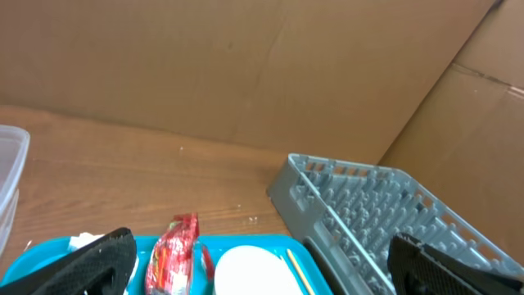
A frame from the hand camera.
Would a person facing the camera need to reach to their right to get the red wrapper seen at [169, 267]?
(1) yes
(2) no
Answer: (1) yes
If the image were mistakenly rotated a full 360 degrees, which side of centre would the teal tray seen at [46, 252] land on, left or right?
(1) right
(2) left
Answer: (2) left
